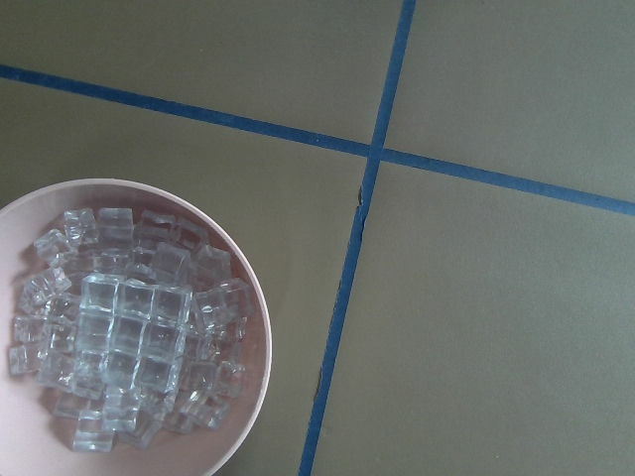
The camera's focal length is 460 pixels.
depth to the spot at (600, 221) ... 374 millimeters
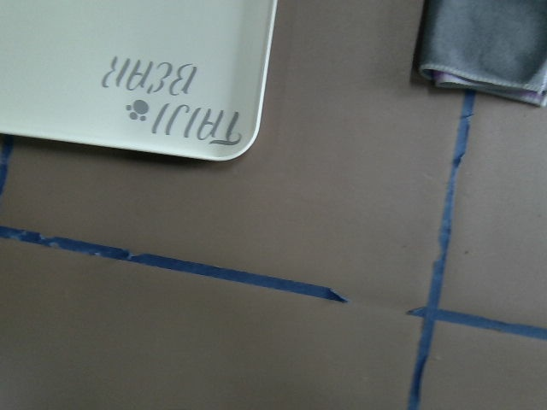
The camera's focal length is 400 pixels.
depth to the spot at (271, 290) ... 344 millimeters
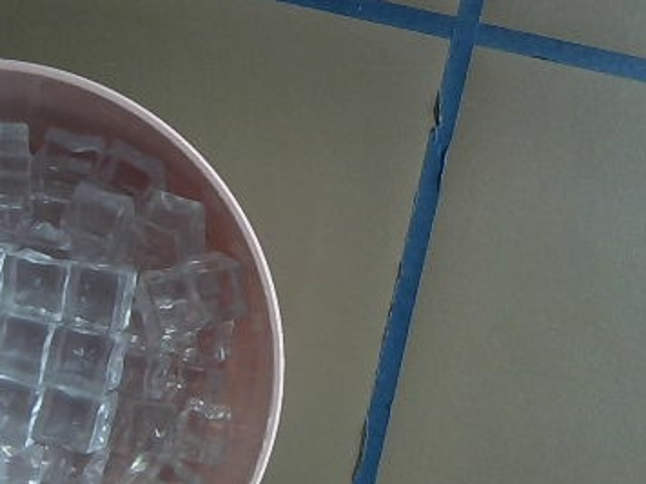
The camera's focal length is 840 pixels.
depth to the spot at (447, 381) ... 377 millimeters
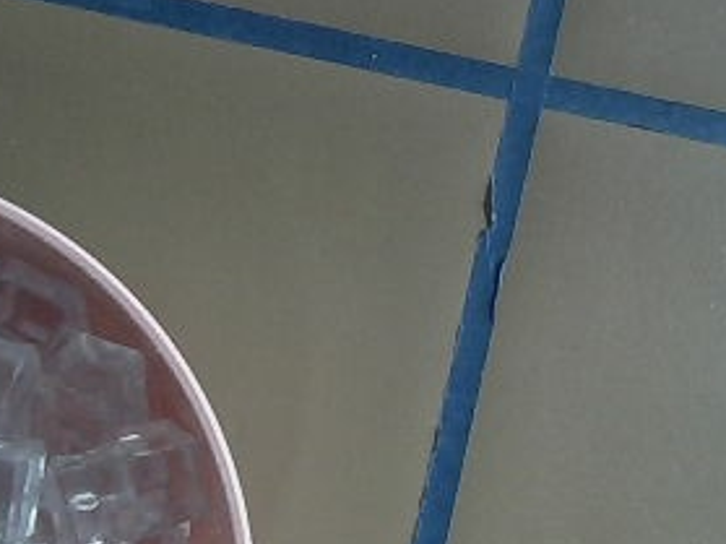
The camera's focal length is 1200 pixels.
depth to the spot at (180, 501) ... 314 millimeters
